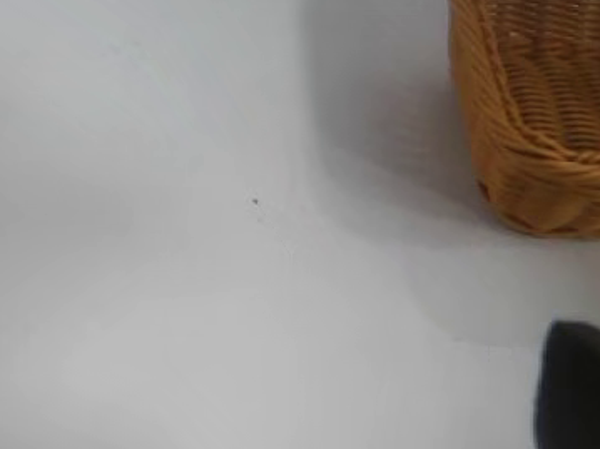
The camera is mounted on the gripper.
1. I want to know how far the surface at <281, 269> is from the surface at <321, 359>.
A. 52mm B. 114mm
A
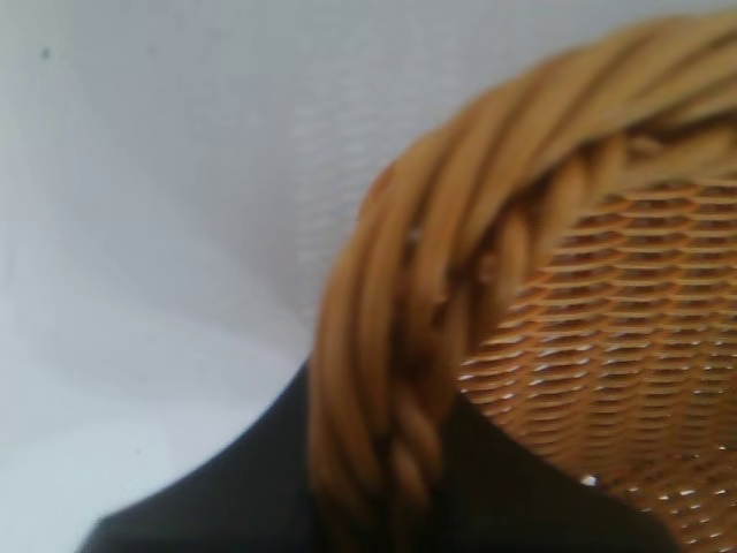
2. I want to know how far the surface at <177, 340> is from the surface at <124, 305>.
A. 42mm B. 21mm
B
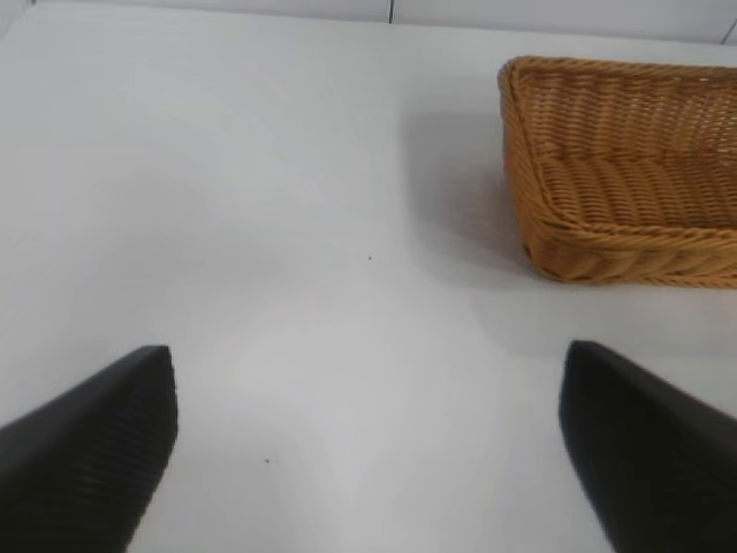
3. I want to know how far the surface at <539, 516> is from the surface at <674, 353>.
A. 161mm B. 74mm
A
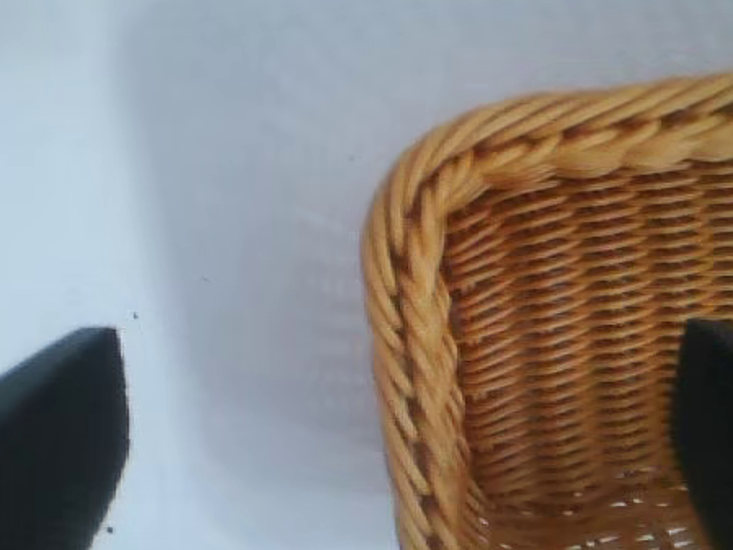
4. I want to know how far the surface at <555, 443> is from the surface at <173, 70>.
A. 178mm B. 623mm C. 333mm D. 95mm
A
